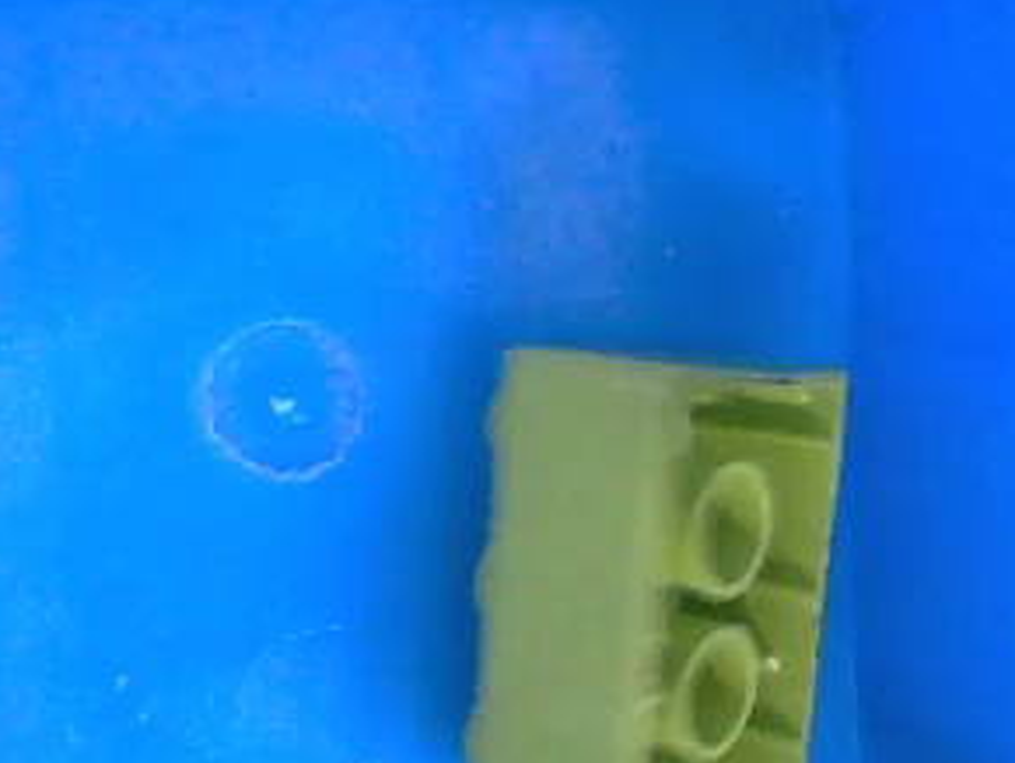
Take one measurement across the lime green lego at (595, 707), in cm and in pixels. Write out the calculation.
True size ≈ 3.3 cm
Opposite edges: (479, 696), (809, 730)
Size in pixels = √((809 - 479)² + (730 - 696)²) = 332 px
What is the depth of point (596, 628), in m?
0.12
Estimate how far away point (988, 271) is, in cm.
12.6
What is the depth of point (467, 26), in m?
0.14
